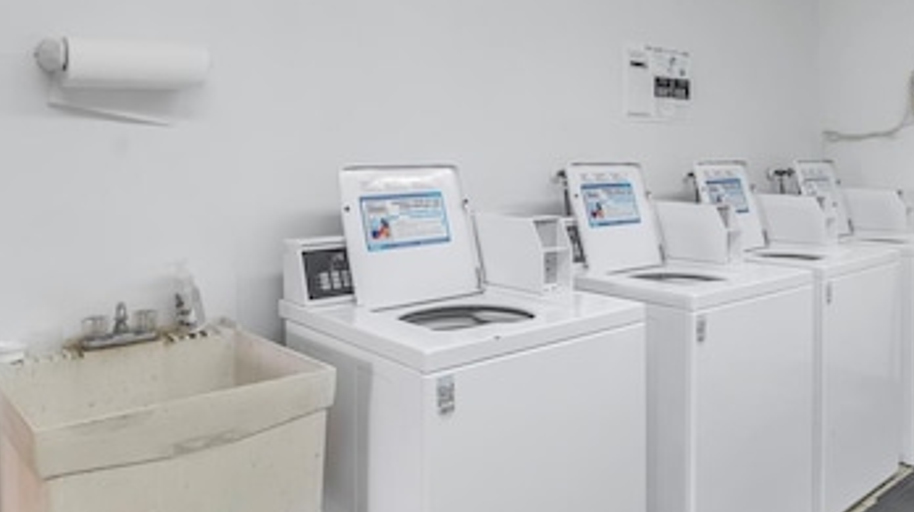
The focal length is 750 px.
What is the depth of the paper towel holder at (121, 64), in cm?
168.1
